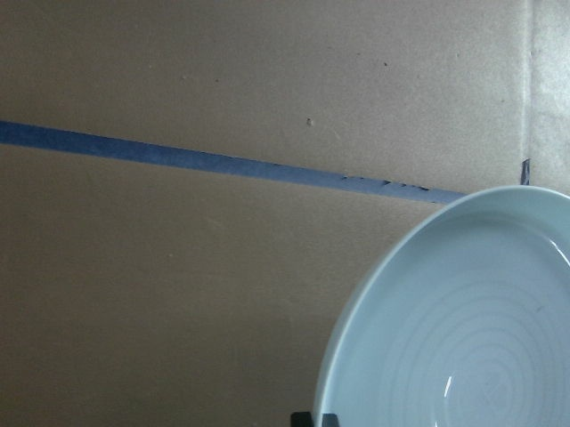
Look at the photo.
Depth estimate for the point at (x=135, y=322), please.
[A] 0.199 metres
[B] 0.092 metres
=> [A]
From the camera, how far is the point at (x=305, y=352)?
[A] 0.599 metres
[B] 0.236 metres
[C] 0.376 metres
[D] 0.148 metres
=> [B]
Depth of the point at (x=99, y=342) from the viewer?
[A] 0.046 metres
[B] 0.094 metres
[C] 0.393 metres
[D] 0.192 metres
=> [D]
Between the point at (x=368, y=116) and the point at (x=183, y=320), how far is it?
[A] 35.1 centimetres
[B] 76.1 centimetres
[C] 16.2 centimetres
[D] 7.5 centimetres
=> [C]
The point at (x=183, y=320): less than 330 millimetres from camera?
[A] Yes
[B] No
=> [A]
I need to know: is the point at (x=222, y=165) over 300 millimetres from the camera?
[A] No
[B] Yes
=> [A]
